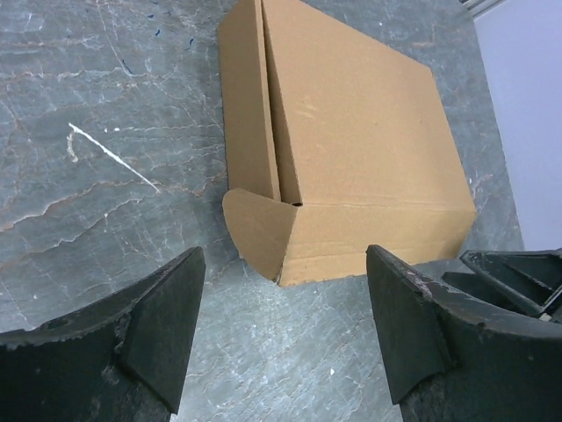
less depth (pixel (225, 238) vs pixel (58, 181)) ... pixel (58, 181)
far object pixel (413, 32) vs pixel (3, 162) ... pixel (413, 32)
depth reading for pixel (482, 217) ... 57.2 centimeters
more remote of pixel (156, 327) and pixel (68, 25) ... pixel (68, 25)
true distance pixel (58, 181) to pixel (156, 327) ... 15.9 centimeters
